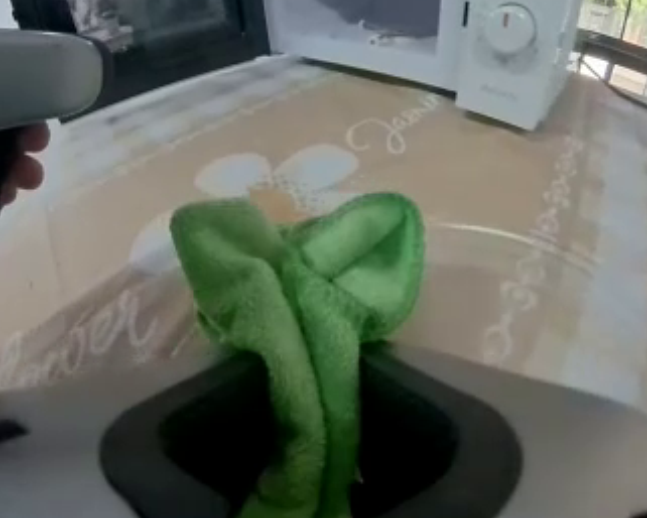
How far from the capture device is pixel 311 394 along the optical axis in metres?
0.097

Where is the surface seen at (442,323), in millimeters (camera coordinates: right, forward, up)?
(63, 160, -36)

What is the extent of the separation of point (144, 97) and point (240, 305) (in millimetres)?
526

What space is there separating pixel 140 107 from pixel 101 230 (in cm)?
30.2

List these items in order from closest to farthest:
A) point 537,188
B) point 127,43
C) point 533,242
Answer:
1. point 533,242
2. point 537,188
3. point 127,43

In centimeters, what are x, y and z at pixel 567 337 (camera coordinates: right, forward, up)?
(13.2, 14.5, -4.9)

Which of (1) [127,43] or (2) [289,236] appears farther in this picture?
(1) [127,43]

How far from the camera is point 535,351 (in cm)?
14.4

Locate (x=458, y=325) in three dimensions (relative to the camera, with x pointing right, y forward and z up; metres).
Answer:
(0.071, 0.158, -0.037)

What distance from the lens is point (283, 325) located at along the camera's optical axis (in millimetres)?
96

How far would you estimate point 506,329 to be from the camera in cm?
15.4

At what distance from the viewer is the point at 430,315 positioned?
164mm

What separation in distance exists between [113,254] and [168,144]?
0.171m

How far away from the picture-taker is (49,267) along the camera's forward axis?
195 millimetres

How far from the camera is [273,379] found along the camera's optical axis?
9.4cm

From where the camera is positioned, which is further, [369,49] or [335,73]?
[335,73]

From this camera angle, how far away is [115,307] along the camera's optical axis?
17.4 cm

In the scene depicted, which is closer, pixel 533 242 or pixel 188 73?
pixel 533 242

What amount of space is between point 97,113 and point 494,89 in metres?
0.584

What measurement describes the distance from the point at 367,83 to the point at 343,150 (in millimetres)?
194

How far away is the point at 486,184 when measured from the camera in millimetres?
231

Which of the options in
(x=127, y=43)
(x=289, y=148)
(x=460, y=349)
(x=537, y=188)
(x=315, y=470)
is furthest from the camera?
(x=127, y=43)

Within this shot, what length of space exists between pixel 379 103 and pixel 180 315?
1.057 feet
